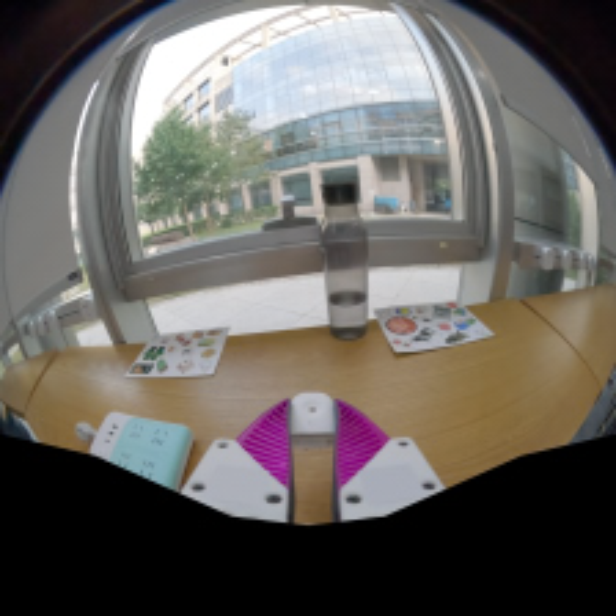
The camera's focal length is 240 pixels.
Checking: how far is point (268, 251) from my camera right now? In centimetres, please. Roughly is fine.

Maybe 45 cm.

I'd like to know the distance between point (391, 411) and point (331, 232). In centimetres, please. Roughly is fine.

That's roughly 26 cm.

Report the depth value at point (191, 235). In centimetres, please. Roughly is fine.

49 cm, roughly.

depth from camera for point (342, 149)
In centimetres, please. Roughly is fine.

Estimated at 42 cm.

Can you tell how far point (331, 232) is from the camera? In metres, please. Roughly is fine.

Depth: 0.34 m.

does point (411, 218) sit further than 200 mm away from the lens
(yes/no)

yes

